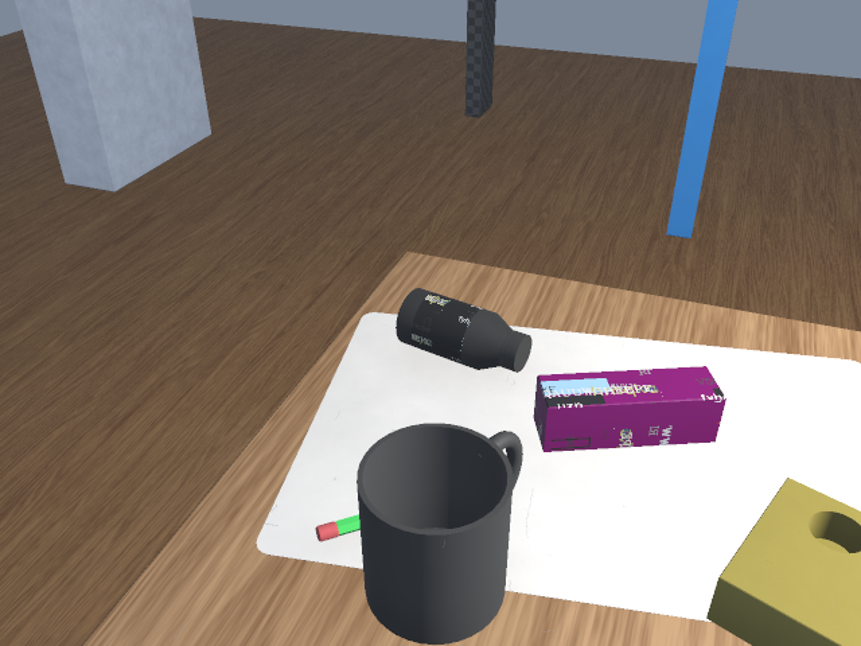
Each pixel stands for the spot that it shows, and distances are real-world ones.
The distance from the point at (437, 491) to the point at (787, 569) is 0.194 meters.
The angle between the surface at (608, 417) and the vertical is 0°.
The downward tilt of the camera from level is 34°.
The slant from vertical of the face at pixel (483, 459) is 0°.
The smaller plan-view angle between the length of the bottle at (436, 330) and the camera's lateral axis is 32°.
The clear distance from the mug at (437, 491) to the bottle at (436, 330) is 0.123 meters.
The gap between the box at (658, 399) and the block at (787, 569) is 0.070 meters.
